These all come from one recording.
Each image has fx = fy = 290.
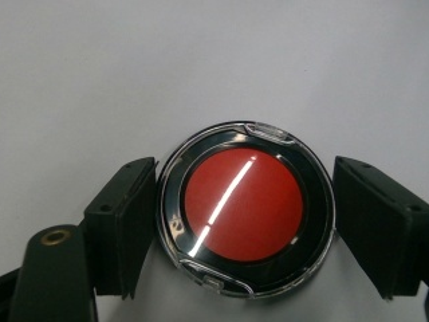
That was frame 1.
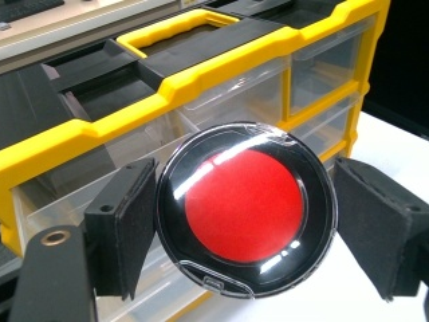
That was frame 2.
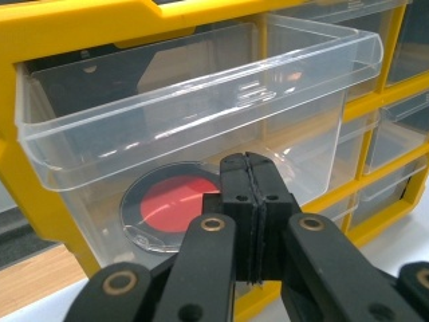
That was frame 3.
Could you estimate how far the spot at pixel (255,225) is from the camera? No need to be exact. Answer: Estimated at 84 mm.
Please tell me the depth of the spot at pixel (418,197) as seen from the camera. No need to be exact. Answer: 391 mm or so.
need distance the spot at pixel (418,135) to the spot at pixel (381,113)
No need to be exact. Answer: It comes to 109 mm.
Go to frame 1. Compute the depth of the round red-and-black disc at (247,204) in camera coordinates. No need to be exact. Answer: Around 84 mm.
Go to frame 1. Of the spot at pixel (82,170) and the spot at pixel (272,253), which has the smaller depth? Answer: Going with the spot at pixel (272,253).
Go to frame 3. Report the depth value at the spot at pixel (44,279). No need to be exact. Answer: Roughly 399 mm from the viewpoint.
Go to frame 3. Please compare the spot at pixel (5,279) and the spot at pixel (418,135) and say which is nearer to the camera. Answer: The spot at pixel (418,135) is closer.
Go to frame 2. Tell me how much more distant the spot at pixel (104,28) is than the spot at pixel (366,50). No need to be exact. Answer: The gap is 923 mm.
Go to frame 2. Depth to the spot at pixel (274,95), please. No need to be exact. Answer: 290 mm from the camera.
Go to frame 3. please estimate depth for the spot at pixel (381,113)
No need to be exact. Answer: That's 253 mm.
